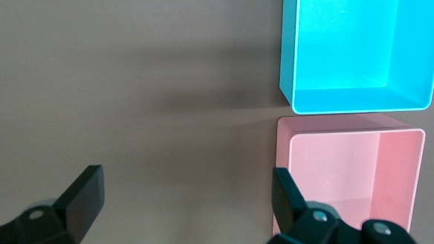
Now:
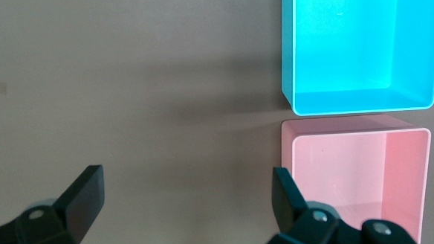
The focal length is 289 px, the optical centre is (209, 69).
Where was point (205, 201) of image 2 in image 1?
[198, 196]
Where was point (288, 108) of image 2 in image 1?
[285, 105]
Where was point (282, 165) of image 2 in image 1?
[278, 162]
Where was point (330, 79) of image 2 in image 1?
[328, 77]
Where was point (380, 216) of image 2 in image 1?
[369, 211]
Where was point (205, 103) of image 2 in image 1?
[202, 98]
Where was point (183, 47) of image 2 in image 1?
[181, 40]
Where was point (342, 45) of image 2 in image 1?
[342, 42]
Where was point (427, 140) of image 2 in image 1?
[421, 141]
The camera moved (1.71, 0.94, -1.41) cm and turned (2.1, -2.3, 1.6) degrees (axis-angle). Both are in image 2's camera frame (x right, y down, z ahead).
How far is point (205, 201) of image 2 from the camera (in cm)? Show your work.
Same point in image 1: (198, 196)
Lens distortion: small
With the camera's turn undone = (198, 196) rotated by (-2.1, 2.3, -1.6) degrees = (213, 209)
Disparity in x = 213 - 205 = 8 px, too small to triangulate
Depth by eye ~ 60.3 cm
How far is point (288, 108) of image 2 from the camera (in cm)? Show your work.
Same point in image 1: (285, 105)
Lens distortion: small
With the camera's turn undone = (285, 105) rotated by (-2.1, 2.3, -1.6) degrees = (299, 114)
Disparity in x = 299 - 288 = 11 px
Pixels from centre = 299 - 209 = 90 px
Depth = (focal length * move right - pixels from centre * move ahead) / disparity = (289 * 1.71 - 90 * (-1.41)) / 11 = (494.19 - (-126.9)) / 11 = 621.09 / 11 = 56.5 cm
